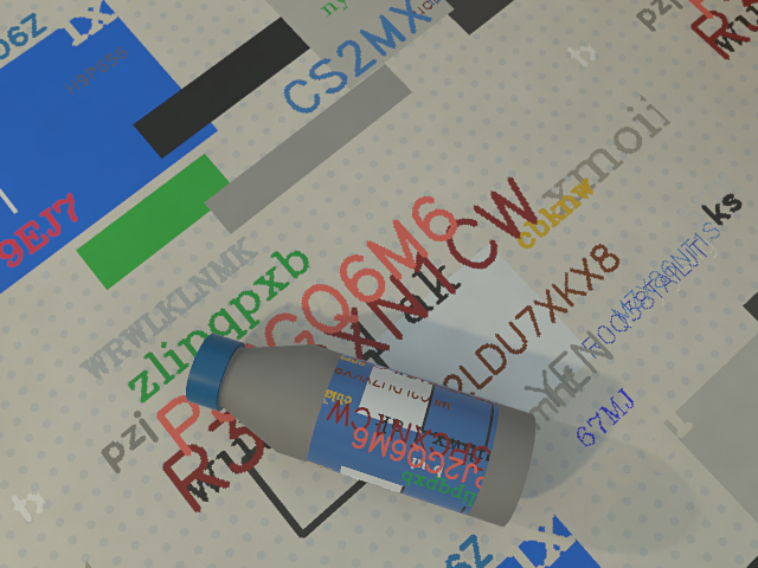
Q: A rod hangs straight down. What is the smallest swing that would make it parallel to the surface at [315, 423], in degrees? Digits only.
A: 70
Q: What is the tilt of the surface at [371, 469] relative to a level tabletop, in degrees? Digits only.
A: 50
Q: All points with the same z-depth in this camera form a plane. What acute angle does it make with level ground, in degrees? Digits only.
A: 14
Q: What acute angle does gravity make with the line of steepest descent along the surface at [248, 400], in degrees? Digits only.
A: 57
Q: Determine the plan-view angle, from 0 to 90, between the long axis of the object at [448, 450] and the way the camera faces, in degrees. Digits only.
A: 72
